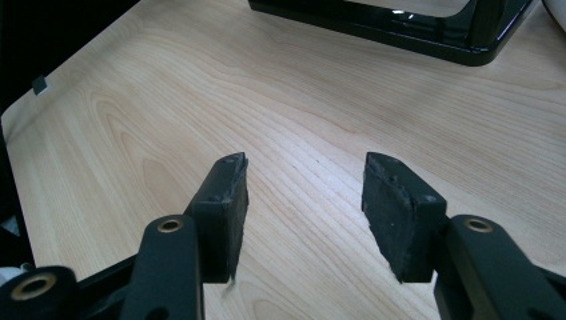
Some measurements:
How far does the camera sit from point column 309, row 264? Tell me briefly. Close to 17.6 cm.
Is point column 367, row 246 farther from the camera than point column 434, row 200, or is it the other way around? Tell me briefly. point column 367, row 246
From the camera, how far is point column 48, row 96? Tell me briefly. About 41.0 cm from the camera.
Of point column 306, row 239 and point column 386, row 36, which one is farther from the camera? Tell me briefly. Farther: point column 386, row 36
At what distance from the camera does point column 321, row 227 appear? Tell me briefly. 18.6 cm, roughly.
